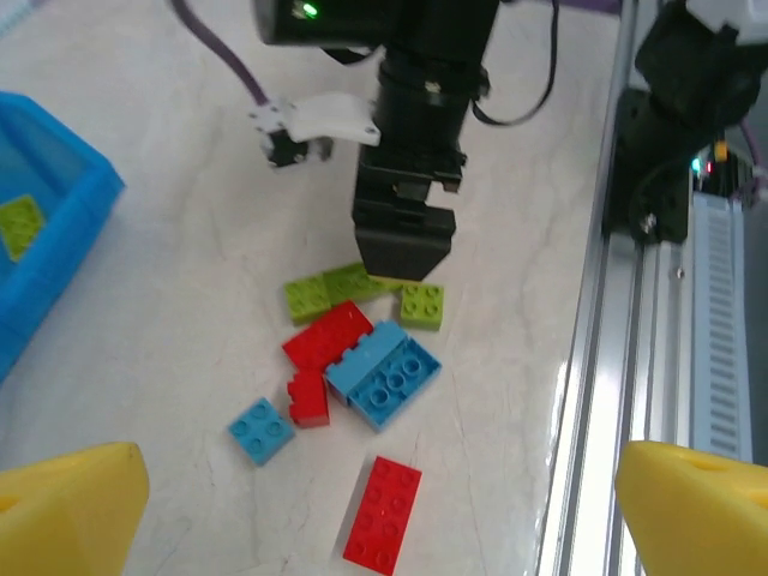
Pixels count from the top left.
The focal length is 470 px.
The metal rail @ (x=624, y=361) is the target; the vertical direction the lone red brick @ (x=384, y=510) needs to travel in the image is up.
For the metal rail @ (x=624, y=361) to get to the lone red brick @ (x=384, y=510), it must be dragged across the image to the left.
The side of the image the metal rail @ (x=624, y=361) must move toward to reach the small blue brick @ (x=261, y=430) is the left.
